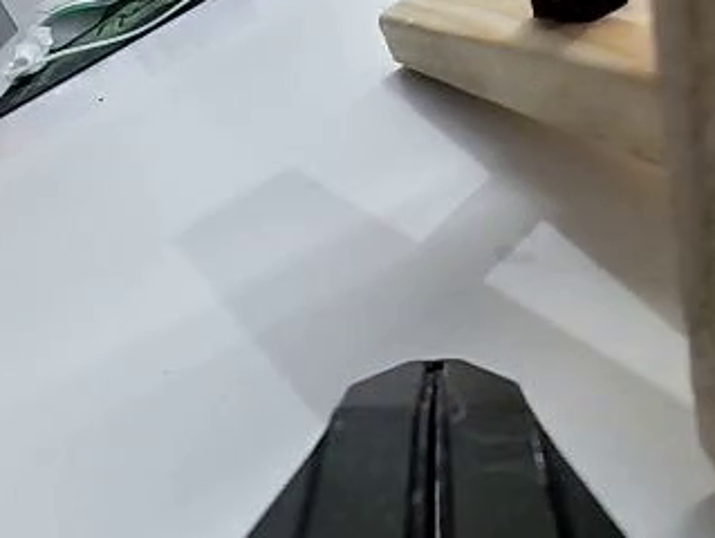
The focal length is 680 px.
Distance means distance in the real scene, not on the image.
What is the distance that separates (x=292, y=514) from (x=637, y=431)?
0.193 feet

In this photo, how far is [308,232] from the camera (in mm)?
200

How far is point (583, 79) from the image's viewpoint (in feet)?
0.435

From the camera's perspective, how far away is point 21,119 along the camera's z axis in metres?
0.579

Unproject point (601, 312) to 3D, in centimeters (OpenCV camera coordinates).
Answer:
(4.5, 0.8, 12.0)

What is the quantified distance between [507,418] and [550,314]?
56 mm

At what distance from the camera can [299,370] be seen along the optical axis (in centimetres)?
15.0

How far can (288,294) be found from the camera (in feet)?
0.584

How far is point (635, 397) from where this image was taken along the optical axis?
10.3 centimetres

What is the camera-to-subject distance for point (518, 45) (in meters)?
0.154

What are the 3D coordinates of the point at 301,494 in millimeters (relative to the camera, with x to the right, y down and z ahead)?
(-6, 23, 67)

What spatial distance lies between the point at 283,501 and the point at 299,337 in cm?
9.3

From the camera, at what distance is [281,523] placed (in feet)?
0.212

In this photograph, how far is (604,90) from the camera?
12.8cm

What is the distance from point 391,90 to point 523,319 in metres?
0.145

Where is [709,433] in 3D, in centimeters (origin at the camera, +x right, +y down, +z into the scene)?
(4.6, 2.1, 8.3)
